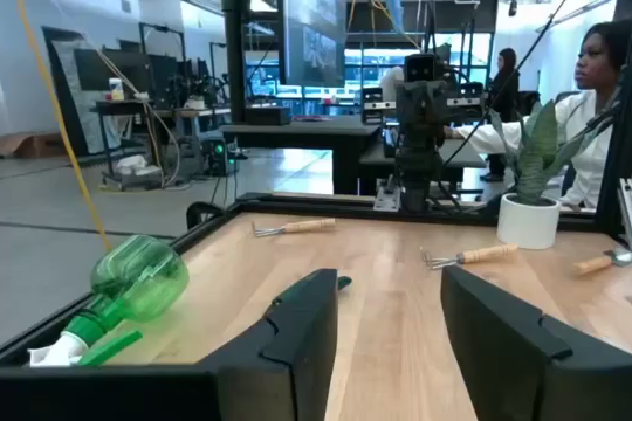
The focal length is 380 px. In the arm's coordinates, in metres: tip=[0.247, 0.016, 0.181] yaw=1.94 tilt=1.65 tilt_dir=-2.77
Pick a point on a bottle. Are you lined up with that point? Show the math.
Bottle: at (139, 275)
Spot straight below the gripper: below the image
Error right in the image ~ -0.235 m
Error up in the image ~ 0.263 m
Image right, in the arm's axes = (cos(yaw), sin(yaw)) = (cos(1.94), sin(1.94)) = (-0.361, 0.933)
Image up, in the arm's axes = (-sin(yaw), cos(yaw)) = (-0.933, -0.361)
Move = error right * image right + error up * image up = -0.235 * (-0.361, 0.933) + 0.263 * (-0.933, -0.361) = (-0.161, -0.314) m
Goal = tip + move = (0.247, 0.016) + (-0.161, -0.314) = (0.086, -0.298) m
Distance to move = sqrt((-0.161)**2 + (-0.314)**2) = 0.353 m
Lined up (within 0.02 m)? 0.353 >= 0.02, so no
